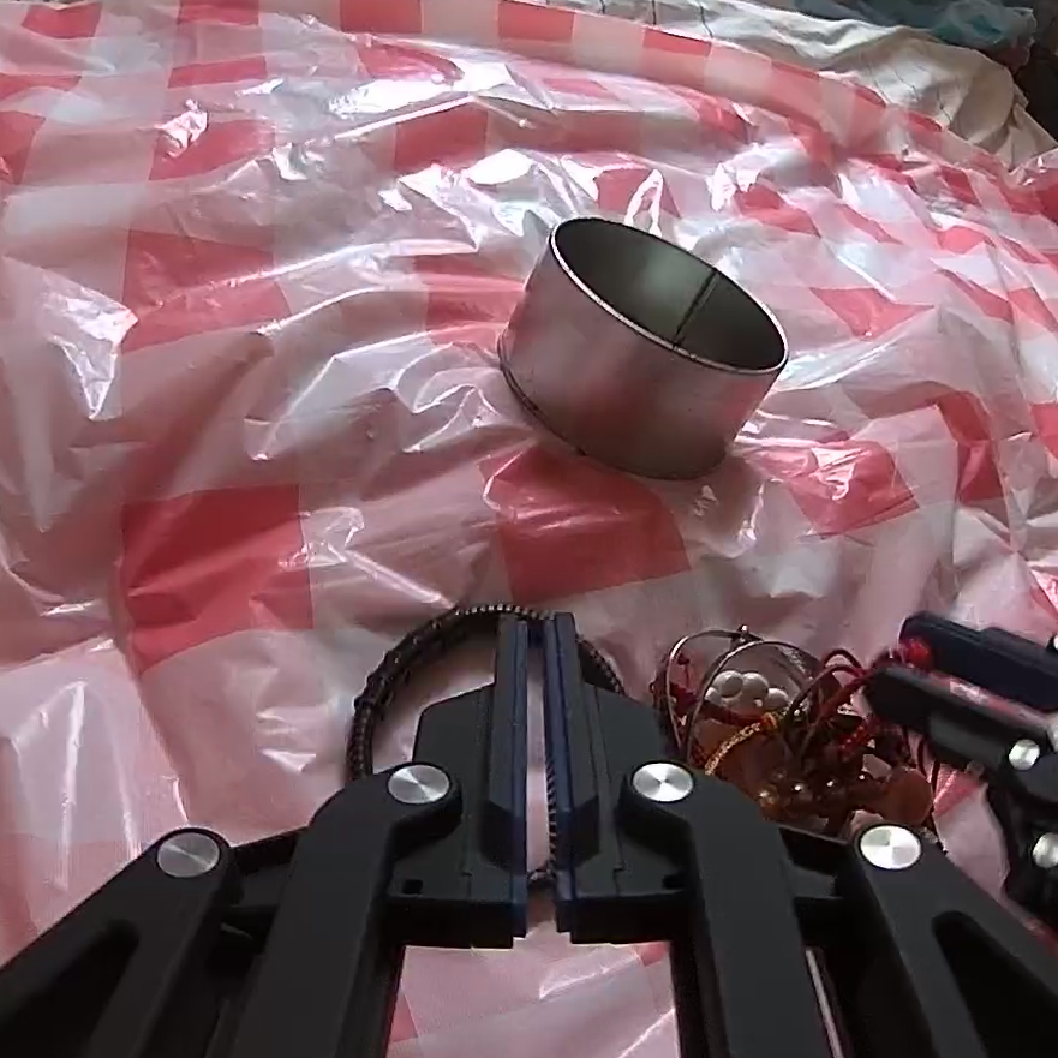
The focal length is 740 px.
Query: Find the depth of the red-and-white checked plastic sheet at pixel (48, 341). A rough figure will do.
Result: Around 19 cm
Query: Could you tell me whether the round metal tin would fit into a gap 14 cm wide? (yes/no)
Result: Yes
Query: How far away does the round metal tin sit from the point where this was shot? A rough figure will do.
Result: Around 23 cm
